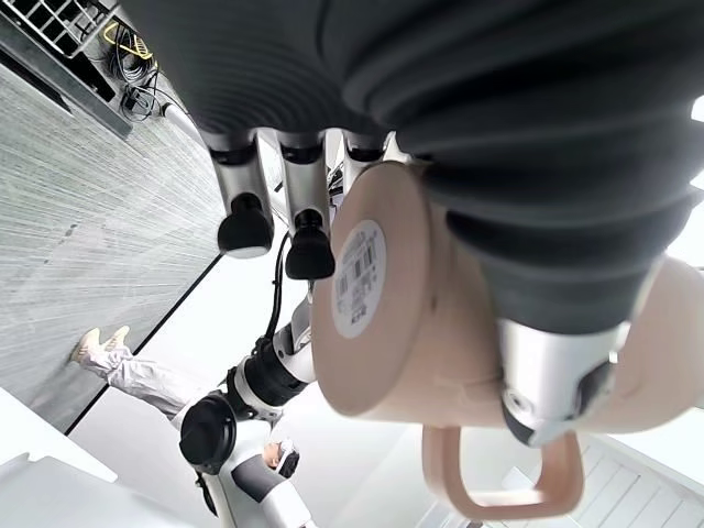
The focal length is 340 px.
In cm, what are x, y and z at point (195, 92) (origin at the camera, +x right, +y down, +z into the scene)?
(-3.7, -4.3, 8.0)

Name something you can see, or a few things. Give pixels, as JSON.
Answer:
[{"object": "mug", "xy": [395, 296]}]

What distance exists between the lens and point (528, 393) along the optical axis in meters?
0.086

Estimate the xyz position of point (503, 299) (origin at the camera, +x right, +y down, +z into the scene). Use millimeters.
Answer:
(32, 4, 74)

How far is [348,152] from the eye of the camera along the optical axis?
140mm

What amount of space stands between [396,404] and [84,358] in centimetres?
203.6

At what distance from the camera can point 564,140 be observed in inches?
1.91

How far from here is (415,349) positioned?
0.289 ft

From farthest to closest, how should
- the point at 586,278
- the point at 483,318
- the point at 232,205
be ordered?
the point at 232,205, the point at 483,318, the point at 586,278

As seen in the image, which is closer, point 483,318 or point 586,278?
point 586,278

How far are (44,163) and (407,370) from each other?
143.3 centimetres

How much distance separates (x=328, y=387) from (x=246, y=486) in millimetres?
253

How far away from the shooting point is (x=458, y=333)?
0.288 feet

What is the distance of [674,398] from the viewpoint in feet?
0.384

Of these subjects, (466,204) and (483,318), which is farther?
(483,318)

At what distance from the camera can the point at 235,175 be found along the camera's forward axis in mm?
114

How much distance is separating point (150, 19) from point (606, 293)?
0.309 feet

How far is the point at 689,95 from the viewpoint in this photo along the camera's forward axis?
0.133 ft
